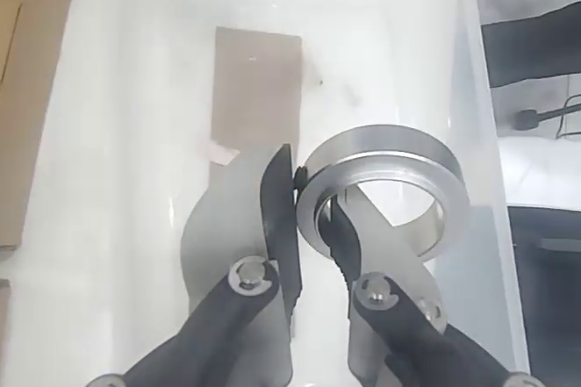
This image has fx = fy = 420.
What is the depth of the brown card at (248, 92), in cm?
29.6
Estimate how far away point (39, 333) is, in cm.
24.8
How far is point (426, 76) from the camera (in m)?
0.33
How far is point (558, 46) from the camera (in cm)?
77.9
